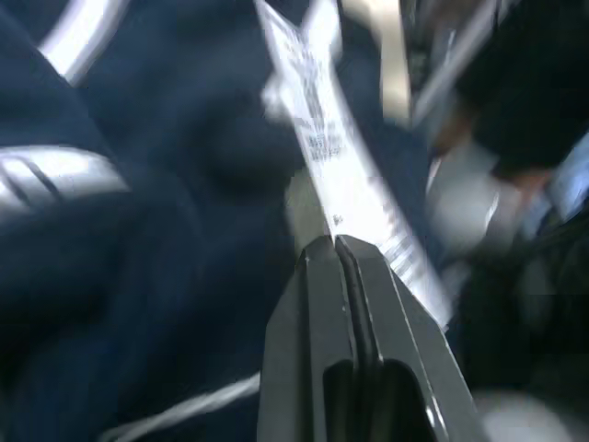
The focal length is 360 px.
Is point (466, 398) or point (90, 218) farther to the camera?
point (90, 218)

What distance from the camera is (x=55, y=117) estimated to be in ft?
0.335

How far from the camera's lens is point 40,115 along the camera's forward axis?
0.327 ft

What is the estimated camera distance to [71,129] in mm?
102

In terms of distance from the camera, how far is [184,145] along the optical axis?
11.6 cm

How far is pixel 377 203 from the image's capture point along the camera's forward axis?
0.409 ft

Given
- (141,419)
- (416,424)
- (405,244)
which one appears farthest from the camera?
(405,244)

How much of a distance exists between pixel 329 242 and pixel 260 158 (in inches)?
1.91

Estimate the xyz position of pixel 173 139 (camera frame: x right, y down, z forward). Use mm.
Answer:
(-39, -27, 116)

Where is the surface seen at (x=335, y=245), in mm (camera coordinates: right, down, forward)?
(9, 5, 82)

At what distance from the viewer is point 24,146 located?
0.090 m

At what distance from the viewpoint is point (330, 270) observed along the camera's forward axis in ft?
0.229

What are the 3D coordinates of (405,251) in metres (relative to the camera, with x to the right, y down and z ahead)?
(0.038, 0.010, 0.125)

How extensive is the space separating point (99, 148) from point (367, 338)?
0.295 ft

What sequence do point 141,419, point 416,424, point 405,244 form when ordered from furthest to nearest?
point 405,244
point 141,419
point 416,424

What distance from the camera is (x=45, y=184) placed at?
8.6 cm

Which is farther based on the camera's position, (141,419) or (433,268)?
(433,268)

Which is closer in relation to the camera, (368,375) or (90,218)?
(368,375)

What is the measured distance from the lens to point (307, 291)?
0.212ft

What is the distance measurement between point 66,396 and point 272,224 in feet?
0.216

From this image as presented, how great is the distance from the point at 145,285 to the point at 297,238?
40 millimetres

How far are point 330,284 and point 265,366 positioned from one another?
0.062 feet
